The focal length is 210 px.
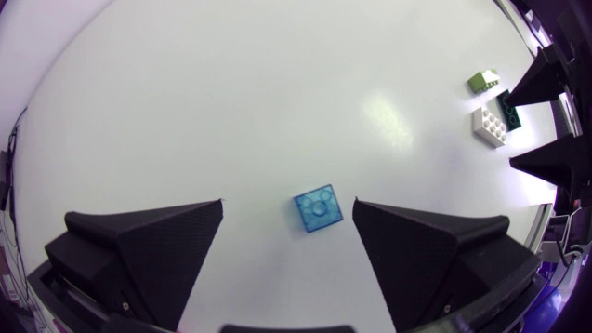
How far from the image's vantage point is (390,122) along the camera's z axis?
195mm

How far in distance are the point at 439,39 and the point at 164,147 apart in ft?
1.278

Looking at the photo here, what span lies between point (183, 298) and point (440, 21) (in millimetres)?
443

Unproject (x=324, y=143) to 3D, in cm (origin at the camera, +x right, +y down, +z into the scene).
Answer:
(2.6, -2.0, 18.9)

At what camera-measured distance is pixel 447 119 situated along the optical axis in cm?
19.9

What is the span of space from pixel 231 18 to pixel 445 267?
0.970 feet

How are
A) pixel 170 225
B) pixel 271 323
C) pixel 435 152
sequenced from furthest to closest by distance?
pixel 435 152 → pixel 271 323 → pixel 170 225

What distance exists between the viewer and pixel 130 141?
0.598 ft

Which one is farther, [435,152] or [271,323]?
[435,152]

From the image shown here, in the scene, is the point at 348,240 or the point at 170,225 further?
the point at 348,240

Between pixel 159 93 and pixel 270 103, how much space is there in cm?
13.1

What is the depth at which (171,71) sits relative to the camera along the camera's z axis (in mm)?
195

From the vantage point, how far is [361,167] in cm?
18.8

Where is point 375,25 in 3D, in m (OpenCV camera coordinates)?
(0.106, -0.178, 0.214)

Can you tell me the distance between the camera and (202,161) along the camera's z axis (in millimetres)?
183

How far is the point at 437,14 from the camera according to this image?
0.230 metres

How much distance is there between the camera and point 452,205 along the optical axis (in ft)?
0.608

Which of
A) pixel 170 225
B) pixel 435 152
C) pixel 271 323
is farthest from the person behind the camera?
pixel 435 152

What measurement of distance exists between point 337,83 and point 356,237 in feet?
0.490

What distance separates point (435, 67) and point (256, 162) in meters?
0.251

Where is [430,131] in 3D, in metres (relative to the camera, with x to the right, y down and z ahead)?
(0.149, -0.035, 0.196)

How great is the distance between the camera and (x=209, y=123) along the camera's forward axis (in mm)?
188

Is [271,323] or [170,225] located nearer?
[170,225]
